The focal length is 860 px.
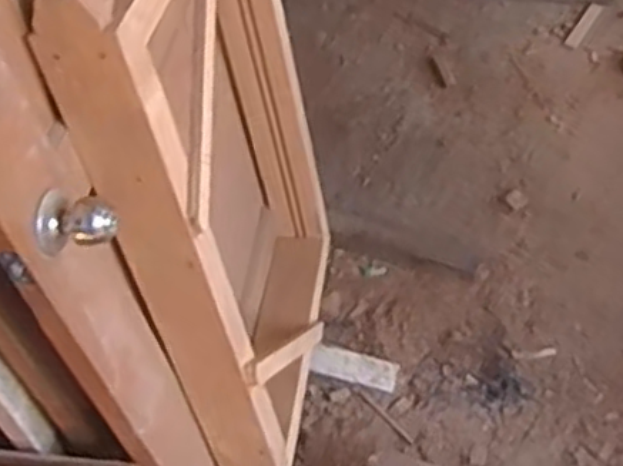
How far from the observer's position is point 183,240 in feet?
3.449

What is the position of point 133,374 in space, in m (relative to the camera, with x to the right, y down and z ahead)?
(-0.229, 0.177, 1.130)

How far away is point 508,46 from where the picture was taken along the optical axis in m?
2.299

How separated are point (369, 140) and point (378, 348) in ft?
1.921

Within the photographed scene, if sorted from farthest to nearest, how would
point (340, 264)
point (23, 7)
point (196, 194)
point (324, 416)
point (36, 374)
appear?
point (340, 264)
point (324, 416)
point (36, 374)
point (196, 194)
point (23, 7)

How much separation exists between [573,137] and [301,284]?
86.3cm

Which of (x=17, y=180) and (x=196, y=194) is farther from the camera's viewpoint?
(x=196, y=194)

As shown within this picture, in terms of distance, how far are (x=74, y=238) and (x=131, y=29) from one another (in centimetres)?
22.7

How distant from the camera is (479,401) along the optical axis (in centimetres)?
169.2

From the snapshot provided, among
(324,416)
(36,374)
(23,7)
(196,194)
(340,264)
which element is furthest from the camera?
(340,264)

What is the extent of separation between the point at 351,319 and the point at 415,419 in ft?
0.823

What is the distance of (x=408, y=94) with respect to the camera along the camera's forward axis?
7.149ft

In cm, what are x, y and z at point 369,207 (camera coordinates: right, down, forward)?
(13.1, -6.1, 193.6)

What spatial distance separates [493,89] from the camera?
220.9 cm

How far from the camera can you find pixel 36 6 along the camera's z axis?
0.831 metres

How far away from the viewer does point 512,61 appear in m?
2.264

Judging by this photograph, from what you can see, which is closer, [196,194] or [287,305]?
[196,194]

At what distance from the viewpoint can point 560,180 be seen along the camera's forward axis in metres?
2.052

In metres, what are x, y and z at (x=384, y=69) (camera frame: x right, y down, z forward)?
(0.191, -0.431, 2.222)

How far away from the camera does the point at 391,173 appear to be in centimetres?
201.1

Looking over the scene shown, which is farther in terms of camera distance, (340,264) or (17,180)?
(340,264)

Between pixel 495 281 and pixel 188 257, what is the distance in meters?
0.955

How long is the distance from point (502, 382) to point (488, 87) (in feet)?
2.714
